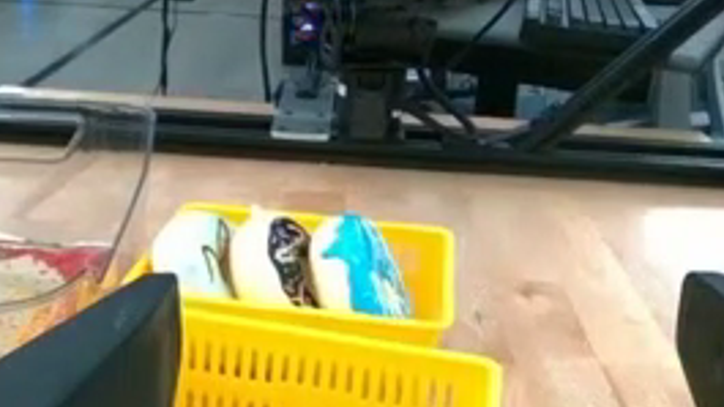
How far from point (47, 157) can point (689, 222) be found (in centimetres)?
51.9

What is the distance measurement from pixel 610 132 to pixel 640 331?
0.385 m

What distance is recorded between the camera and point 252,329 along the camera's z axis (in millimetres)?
387

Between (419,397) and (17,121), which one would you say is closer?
(419,397)

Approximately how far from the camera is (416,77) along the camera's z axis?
76.9cm

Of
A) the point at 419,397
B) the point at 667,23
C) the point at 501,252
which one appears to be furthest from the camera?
the point at 667,23

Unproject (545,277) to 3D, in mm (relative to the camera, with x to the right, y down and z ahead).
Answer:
(117, 46, 572)

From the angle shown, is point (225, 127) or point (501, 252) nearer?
point (501, 252)

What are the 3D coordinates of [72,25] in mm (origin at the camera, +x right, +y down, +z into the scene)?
(-1454, -891, 4360)

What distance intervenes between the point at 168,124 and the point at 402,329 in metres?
0.459

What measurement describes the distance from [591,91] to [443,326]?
0.422 metres

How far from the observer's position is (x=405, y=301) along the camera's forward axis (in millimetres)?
440

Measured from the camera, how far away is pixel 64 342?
8.5cm

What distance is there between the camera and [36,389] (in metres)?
0.075

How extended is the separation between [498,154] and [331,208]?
181 mm

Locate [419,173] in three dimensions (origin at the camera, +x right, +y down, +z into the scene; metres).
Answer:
(0.048, -0.026, 0.747)

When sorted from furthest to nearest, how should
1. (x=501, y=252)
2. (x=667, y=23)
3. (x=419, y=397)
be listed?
(x=667, y=23), (x=501, y=252), (x=419, y=397)

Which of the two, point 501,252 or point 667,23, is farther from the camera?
point 667,23

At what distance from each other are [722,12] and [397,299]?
455 millimetres

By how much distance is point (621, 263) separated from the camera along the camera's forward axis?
23.65 inches

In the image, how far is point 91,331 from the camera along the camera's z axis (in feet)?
0.287

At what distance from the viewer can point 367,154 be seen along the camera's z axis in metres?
0.763

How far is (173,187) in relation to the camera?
688 millimetres
